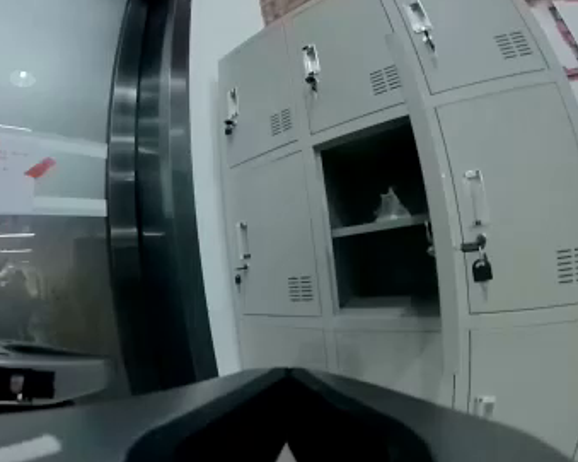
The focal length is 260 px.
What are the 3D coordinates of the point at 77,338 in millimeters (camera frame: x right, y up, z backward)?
(-574, -284, -552)

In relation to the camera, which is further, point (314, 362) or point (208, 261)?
point (208, 261)

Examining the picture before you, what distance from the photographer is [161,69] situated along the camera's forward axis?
2.354 ft

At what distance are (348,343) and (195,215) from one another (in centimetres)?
52.1

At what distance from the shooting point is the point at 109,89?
0.723m

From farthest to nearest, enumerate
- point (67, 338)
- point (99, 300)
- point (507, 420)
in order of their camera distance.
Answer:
point (99, 300)
point (67, 338)
point (507, 420)

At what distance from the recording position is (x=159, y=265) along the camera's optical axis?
0.677 m

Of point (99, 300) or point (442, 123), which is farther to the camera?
point (99, 300)

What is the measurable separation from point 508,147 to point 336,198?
0.401 m

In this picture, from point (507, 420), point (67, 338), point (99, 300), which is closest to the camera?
point (507, 420)

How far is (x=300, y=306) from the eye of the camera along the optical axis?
24.60 inches

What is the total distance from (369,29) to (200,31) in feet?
2.153

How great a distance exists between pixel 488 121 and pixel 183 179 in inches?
28.94

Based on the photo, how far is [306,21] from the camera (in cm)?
63.6

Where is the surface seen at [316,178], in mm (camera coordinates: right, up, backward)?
(65, 128, -612)

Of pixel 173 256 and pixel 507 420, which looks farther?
pixel 173 256

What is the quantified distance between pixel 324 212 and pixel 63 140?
2.539 ft

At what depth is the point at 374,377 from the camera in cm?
51.2

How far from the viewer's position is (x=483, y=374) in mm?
389

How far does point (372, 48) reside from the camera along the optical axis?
533mm

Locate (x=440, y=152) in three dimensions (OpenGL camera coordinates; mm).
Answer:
(300, 159, -458)

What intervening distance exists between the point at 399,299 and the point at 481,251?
0.272 meters

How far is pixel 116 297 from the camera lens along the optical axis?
0.662 meters
